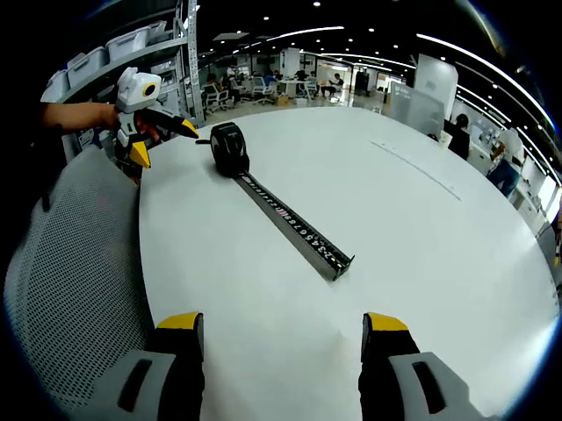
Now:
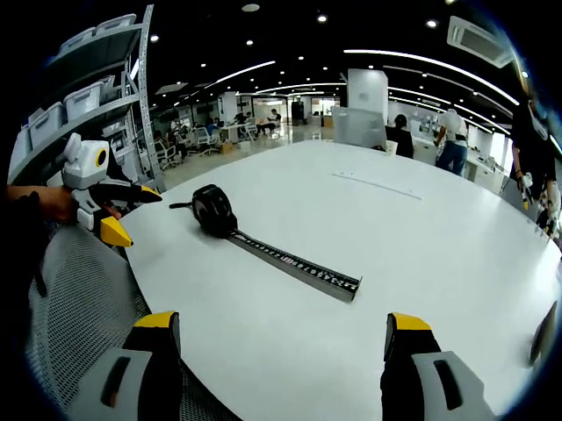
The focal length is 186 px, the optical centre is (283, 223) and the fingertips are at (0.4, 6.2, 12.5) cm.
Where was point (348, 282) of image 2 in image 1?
[337, 257]
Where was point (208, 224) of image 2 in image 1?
[221, 161]
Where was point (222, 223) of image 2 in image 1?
[233, 162]
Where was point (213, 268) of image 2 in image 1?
[213, 204]
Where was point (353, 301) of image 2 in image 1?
[335, 281]
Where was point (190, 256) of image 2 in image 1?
[196, 188]
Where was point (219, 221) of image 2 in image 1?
[229, 159]
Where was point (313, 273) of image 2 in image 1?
[302, 233]
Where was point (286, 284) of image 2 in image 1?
[273, 238]
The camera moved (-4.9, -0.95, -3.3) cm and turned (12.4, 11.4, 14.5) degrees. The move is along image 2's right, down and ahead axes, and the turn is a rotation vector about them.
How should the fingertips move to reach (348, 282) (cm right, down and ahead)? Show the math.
Same point in image 1: (337, 257)
Lens distortion: too large to triangulate
Estimated depth: about 21.1 cm
Right of the camera: about 8.0 cm
Down from the camera: about 7.3 cm
Offset = (right, down, depth) - fingertips = (8.0, 7.3, 21.1) - (0.4, 6.2, 12.5) = (7.6, 1.1, 8.6) cm
Between the fingers? no
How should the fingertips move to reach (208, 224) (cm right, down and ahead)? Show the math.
Same point in image 1: (221, 161)
Lens distortion: too large to triangulate
Estimated depth: about 33.0 cm
Right of the camera: about -14.1 cm
Down from the camera: about 0.2 cm
Offset = (right, down, depth) - fingertips = (-14.1, 0.2, 33.0) - (0.4, 6.2, 12.5) = (-14.5, -6.0, 20.5) cm
Between the fingers? no
